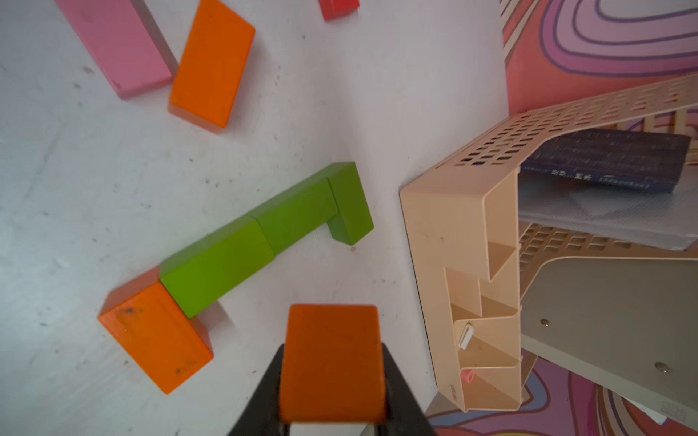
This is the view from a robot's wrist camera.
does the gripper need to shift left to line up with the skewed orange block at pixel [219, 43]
Yep

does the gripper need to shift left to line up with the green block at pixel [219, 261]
Yep

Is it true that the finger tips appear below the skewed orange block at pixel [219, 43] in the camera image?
Yep

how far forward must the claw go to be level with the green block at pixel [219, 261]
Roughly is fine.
About 6 centimetres

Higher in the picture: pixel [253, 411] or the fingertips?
The fingertips

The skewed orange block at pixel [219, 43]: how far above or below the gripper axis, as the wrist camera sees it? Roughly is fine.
Up by 11 centimetres

